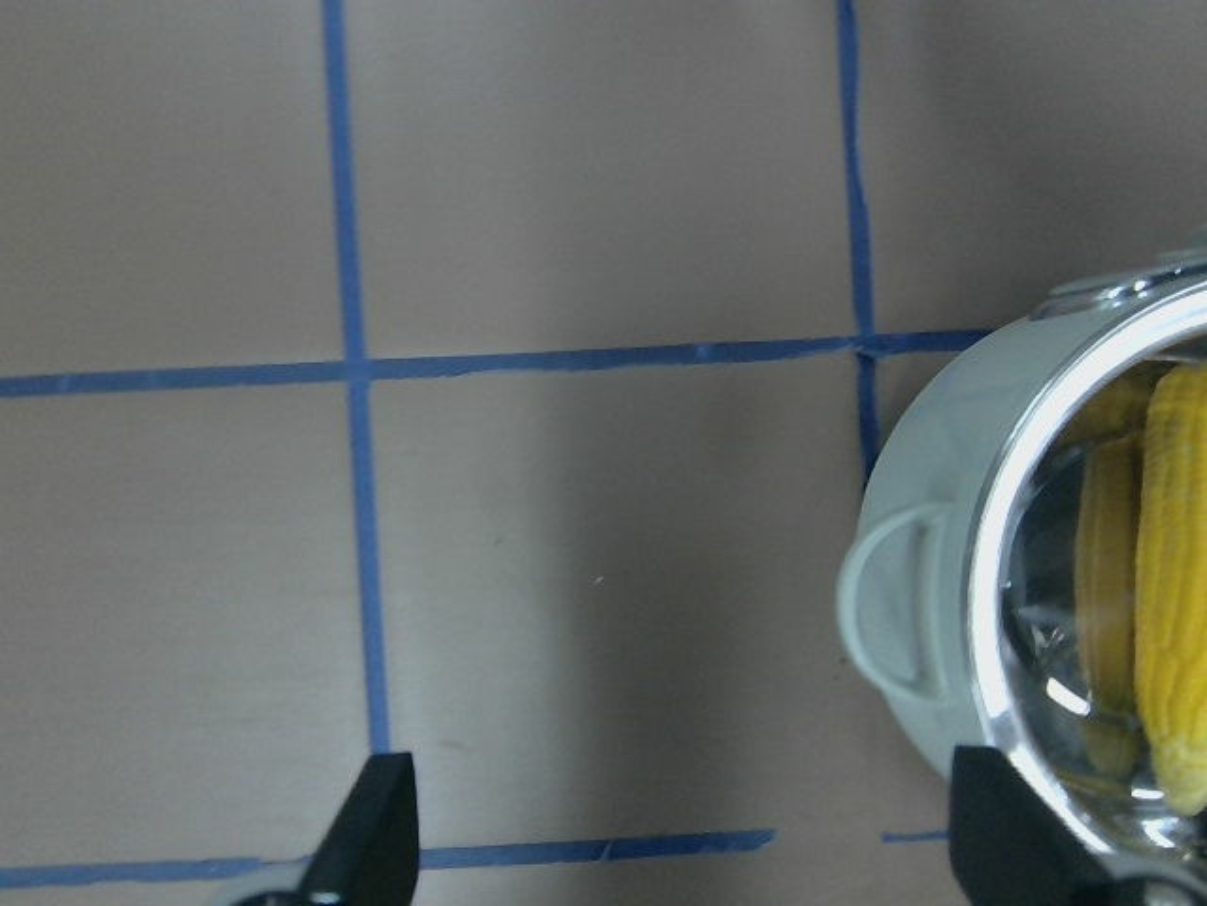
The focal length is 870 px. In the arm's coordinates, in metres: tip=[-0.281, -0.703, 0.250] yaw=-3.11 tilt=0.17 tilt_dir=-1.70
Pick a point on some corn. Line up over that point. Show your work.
Corn: pixel (1172, 546)
Where the gripper would land: (626, 606)
Gap right in the picture ≈ 0.211 m
Gap up in the picture ≈ 0.027 m
Picture right, in the arm's axes = (cos(yaw), sin(yaw)) = (cos(-3.11), sin(-3.11)) = (-1.000, -0.032)
Picture up, in the arm's axes = (-sin(yaw), cos(yaw)) = (0.032, -1.000)
Move = gap right × picture right + gap up × picture up = 0.211 × (-1.000, -0.032) + 0.027 × (0.032, -1.000) = (-0.210, -0.034) m
Goal = tip + move = (-0.281, -0.703) + (-0.210, -0.034) = (-0.491, -0.737) m
Distance to move = √((-0.210)² + (-0.034)²) = 0.213 m
Lined up before moving (within 0.02 m)? 0.213 ≥ 0.02, so no
